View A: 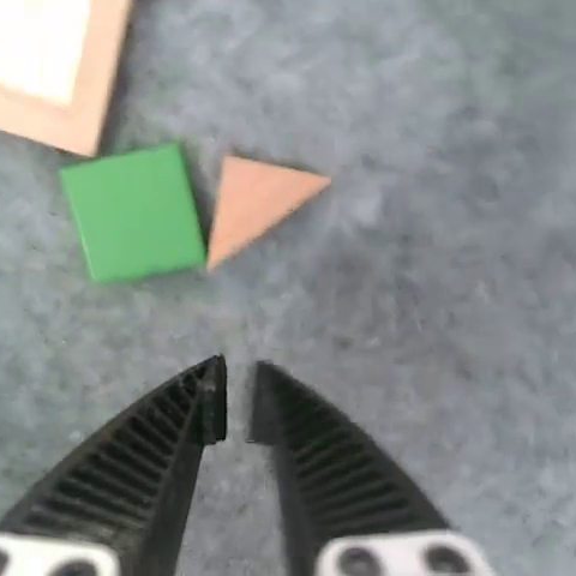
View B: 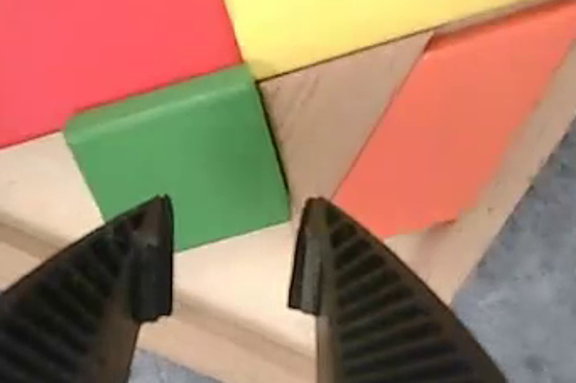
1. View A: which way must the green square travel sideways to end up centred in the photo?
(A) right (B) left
A
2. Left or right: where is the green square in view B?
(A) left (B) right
A
